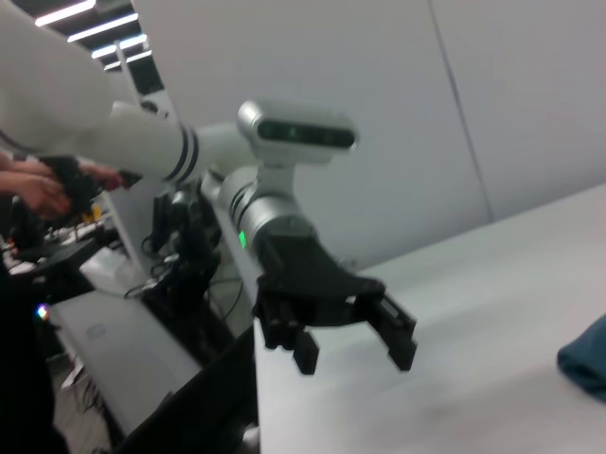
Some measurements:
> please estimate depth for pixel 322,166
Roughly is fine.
85 cm
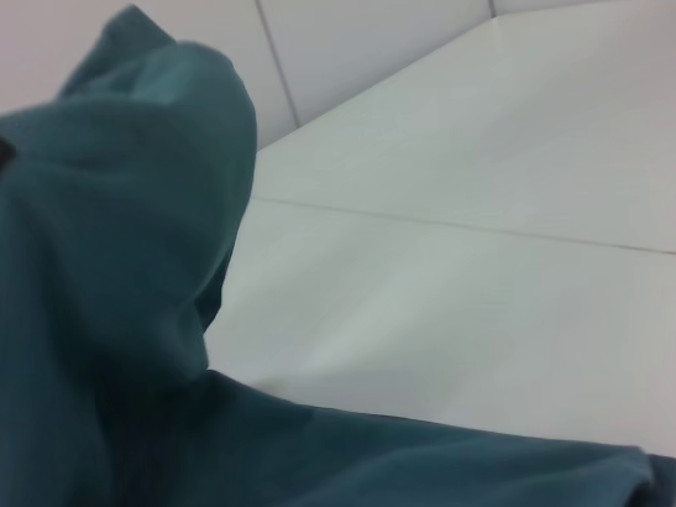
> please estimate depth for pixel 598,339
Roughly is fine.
40 cm
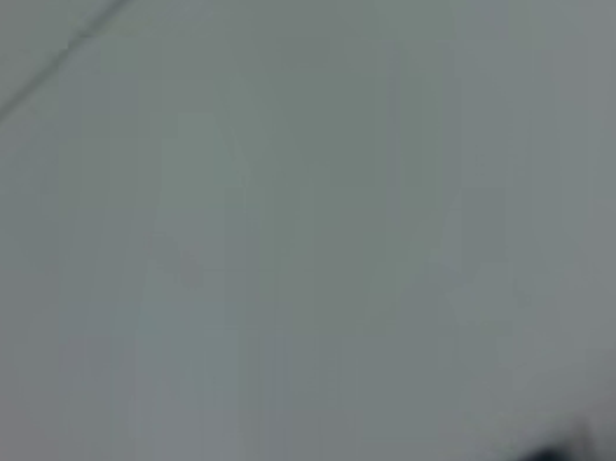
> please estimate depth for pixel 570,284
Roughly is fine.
26 cm
